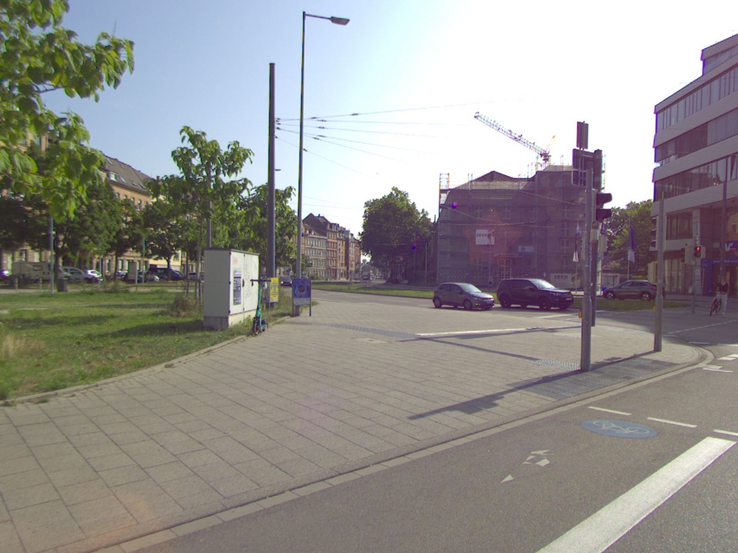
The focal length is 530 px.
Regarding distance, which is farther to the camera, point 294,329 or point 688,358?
point 294,329

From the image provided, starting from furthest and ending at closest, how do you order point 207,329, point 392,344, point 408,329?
point 408,329 > point 207,329 > point 392,344

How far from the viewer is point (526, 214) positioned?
228 ft

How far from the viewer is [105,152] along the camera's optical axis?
281 inches

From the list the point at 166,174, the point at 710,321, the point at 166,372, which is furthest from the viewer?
the point at 710,321

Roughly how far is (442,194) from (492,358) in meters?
60.9

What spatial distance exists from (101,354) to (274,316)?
25.4 ft

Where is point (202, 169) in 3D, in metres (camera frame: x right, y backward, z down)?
(-5.44, -17.22, -3.37)

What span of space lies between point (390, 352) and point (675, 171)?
5537cm

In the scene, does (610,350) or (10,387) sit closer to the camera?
(10,387)

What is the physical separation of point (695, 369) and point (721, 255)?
1889 inches

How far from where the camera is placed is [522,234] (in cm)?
6964

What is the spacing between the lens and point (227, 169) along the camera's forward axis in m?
16.5

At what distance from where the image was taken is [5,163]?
22.3 ft

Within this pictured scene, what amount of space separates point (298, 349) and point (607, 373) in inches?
214

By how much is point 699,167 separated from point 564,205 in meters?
18.3

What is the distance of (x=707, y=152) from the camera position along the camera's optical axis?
4911 centimetres

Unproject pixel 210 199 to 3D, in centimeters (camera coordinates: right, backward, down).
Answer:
(-541, -1808, -253)

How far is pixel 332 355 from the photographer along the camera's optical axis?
920 centimetres

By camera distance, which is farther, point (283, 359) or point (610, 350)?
point (610, 350)

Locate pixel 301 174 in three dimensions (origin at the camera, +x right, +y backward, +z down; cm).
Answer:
(-231, -1814, -336)

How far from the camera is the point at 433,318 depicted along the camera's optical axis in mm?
17994

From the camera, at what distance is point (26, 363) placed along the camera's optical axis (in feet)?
24.0
